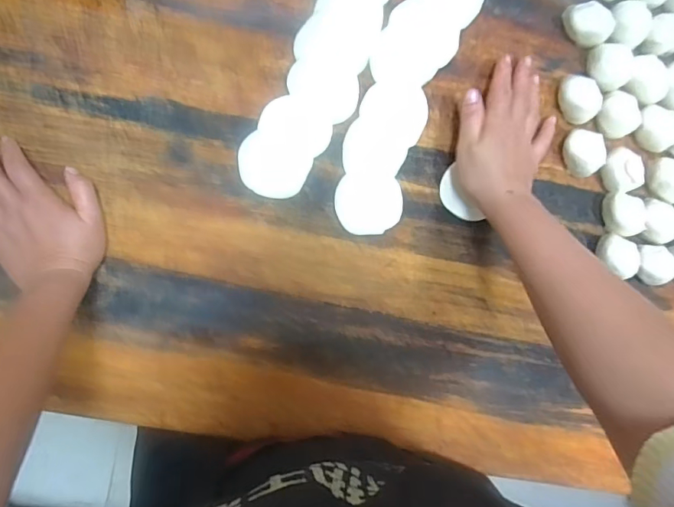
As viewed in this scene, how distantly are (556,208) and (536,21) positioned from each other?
198mm

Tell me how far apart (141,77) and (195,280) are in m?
0.201

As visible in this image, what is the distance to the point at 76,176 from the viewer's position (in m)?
0.426

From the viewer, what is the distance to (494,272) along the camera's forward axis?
1.770ft

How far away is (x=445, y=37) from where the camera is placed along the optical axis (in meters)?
0.485

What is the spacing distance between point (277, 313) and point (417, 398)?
176 mm

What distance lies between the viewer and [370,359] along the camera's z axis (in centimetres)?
51.6

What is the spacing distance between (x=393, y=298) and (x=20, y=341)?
34.0 cm

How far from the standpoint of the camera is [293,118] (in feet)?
1.543

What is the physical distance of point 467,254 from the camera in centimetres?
53.3

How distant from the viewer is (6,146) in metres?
0.417

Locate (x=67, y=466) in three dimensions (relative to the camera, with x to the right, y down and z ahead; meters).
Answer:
(-0.736, 0.580, 1.310)

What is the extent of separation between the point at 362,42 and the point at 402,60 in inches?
1.73

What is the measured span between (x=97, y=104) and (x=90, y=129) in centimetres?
2.5

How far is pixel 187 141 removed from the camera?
1.497ft

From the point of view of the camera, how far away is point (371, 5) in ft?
1.544

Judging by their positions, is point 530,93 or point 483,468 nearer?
point 530,93

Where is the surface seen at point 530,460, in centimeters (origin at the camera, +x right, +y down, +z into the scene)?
(21.5, 23.1, 57.7)

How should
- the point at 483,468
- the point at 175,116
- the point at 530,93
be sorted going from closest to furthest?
the point at 175,116 → the point at 530,93 → the point at 483,468

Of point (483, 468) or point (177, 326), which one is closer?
point (177, 326)

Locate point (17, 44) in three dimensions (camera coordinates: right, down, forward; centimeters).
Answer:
(-29.5, -19.2, 42.1)

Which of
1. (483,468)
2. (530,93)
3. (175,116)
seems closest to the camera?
(175,116)

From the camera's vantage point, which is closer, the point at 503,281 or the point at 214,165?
the point at 214,165
